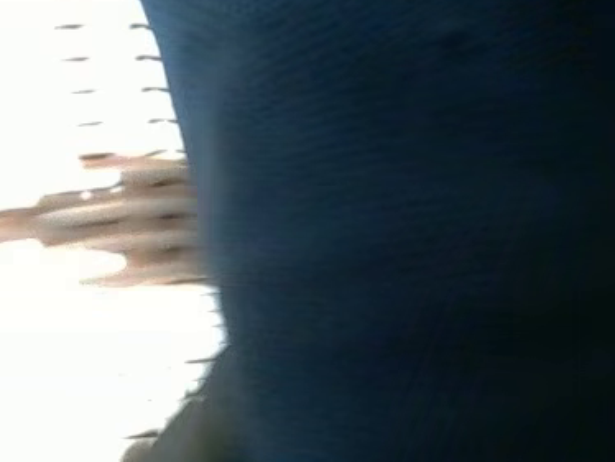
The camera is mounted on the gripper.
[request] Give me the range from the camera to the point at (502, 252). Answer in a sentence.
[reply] Measured from the camera, the point at (502, 252) is 0.062 m away.
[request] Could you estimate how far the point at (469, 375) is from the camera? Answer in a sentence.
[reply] The camera is separated from the point at (469, 375) by 0.062 m.
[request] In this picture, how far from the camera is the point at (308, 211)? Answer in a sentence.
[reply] The photo places the point at (308, 211) at a depth of 0.065 m.
